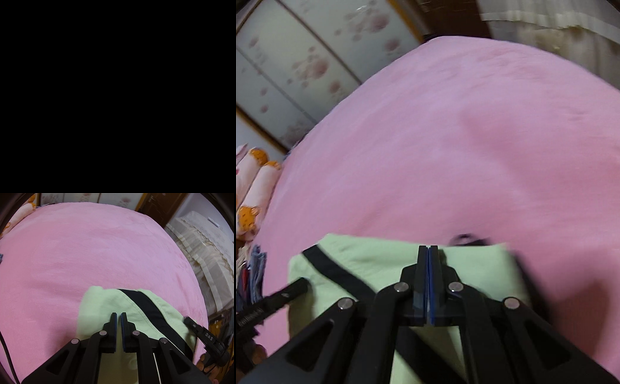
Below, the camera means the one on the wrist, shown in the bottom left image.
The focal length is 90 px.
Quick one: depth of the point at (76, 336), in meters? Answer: I'd estimate 0.114 m.
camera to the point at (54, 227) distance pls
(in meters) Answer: I'd estimate 0.234 m.
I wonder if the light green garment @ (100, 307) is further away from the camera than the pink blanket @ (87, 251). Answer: no
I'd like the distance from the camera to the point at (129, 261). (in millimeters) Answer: Around 229 mm.
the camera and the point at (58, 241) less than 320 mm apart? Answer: yes
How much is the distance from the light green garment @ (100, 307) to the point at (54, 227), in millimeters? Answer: They're about 394 mm apart.
